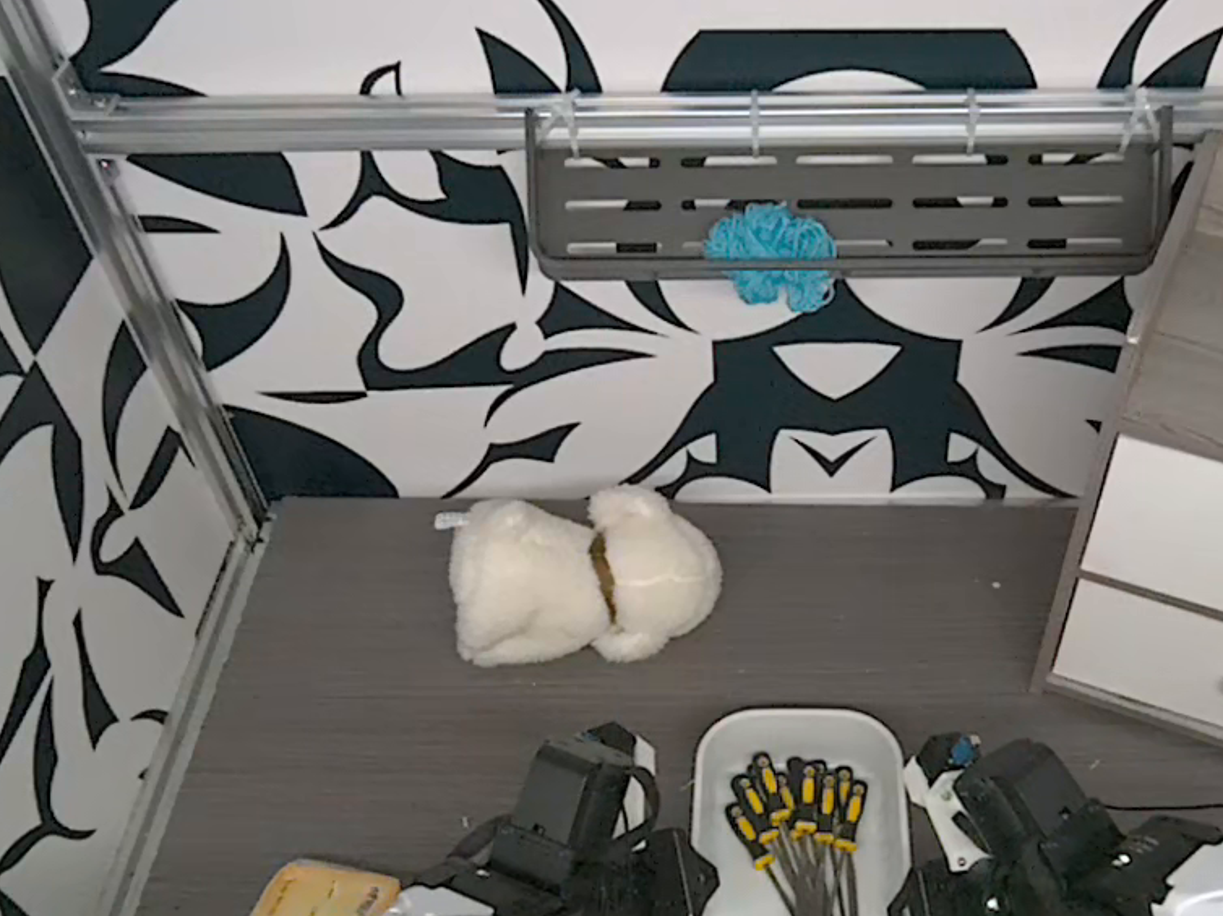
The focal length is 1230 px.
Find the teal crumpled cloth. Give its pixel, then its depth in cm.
(756, 231), 92.3 cm
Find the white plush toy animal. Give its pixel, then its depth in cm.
(529, 584), 101.0 cm
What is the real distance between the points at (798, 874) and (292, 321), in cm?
66.3
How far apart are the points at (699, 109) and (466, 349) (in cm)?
32.9
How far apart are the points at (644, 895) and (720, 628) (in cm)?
35.1
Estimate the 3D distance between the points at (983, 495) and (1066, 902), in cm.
65.0
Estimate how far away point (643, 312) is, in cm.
109.7
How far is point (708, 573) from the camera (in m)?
1.070
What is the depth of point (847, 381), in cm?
115.5
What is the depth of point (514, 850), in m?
0.715
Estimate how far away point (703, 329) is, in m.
1.117
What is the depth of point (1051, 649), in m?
1.048
